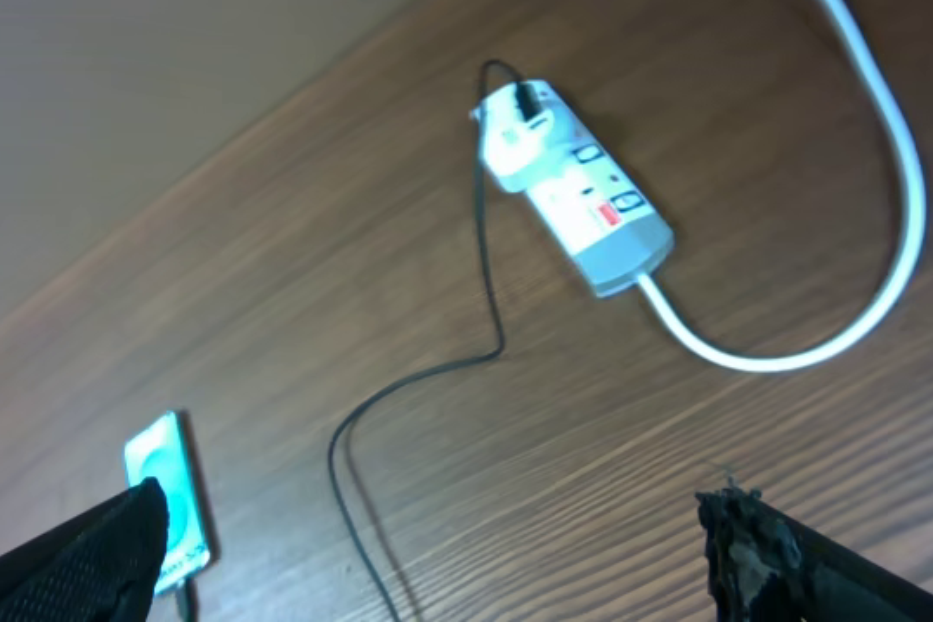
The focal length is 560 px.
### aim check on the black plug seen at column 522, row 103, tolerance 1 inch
No

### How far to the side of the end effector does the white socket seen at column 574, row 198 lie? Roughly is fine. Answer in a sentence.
The horizontal offset in the image from the tool tip to the white socket seen at column 574, row 198 is 4 inches to the right.

